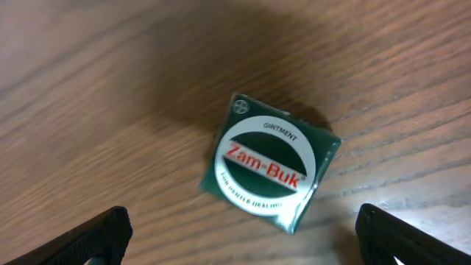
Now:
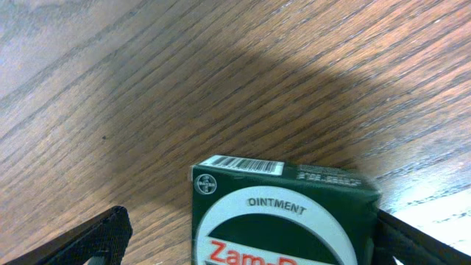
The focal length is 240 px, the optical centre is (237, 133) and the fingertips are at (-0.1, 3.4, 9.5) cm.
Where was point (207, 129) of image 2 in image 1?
[215, 86]
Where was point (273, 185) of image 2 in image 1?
[283, 119]
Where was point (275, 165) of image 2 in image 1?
[284, 111]
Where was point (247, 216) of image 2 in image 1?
[260, 133]
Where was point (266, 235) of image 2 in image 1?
[268, 150]
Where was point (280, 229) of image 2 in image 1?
[277, 145]
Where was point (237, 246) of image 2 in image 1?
[247, 149]
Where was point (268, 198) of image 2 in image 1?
[277, 125]
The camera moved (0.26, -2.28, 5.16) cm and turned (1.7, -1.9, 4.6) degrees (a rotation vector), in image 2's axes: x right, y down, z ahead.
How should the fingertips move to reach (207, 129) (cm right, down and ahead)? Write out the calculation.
In image 1: (215, 86)
Lens distortion: small
Corrected for the turn = (215, 86) rotated by (-1.7, 1.9, -4.6) degrees = (220, 95)
Disparity in y = 95 − 129 = -34 px
Pixels from centre = 95 − 133 = -38 px
Depth = (focal length × move down − pixels from centre × move ahead) ÷ disparity = (240 × (-2.28) − (-38) × 5.16) ÷ (-34) = (-547.2 − (-196.08)) ÷ (-34) = -351.12 ÷ (-34) = 10.3 cm
Right of the camera = (x − centre x) × depth ÷ focal length = (207 − 237) × 10.3 ÷ 240 = -1.3 cm
Down from the camera = (y − centre y) × depth ÷ focal length = (129 − 133) × 10.3 ÷ 240 = -0.2 cm
From the fingertips = (right, down, depth) − fingertips = (-1.3, -0.2, 10.3) − (-0.1, 3.4, 9.5) = (-1.2, -3.6, 0.8) cm
Between the fingers? no
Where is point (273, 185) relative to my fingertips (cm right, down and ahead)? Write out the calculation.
In image 1: (283, 119)
Lens distortion: small
Corrected for the turn = (283, 119) rotated by (-1.7, 1.9, -4.6) degrees = (290, 122)
Disparity in y = 122 − 185 = -63 px
Pixels from centre = 122 − 133 = -11 px
Depth = (focal length × move down − pixels from centre × move ahead) ÷ disparity = (240 × (-2.28) − (-11) × 5.16) ÷ (-63) = (-547.2 − (-56.76)) ÷ (-63) = -490.44 ÷ (-63) = 7.8 cm
Right of the camera = (x − centre x) × depth ÷ focal length = (273 − 237) × 7.8 ÷ 240 = 1.2 cm
Down from the camera = (y − centre y) × depth ÷ focal length = (185 − 133) × 7.8 ÷ 240 = 1.7 cm
From the fingertips = (right, down, depth) − fingertips = (1.2, 1.7, 7.8) − (-0.1, 3.4, 9.5) = (1.3, -1.7, -1.7) cm
Between the fingers? no
